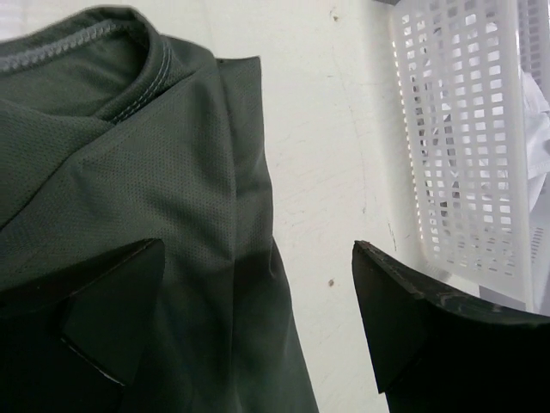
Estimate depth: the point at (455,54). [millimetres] Looks like 285 mm.
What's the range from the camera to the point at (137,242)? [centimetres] I'd estimate 14.0 cm.
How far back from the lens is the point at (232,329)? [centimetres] The depth is 16.7 cm.
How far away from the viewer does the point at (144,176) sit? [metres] Maybe 0.138 m.
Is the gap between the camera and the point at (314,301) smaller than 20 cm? No
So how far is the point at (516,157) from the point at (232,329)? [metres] Straight line: 0.263 m.
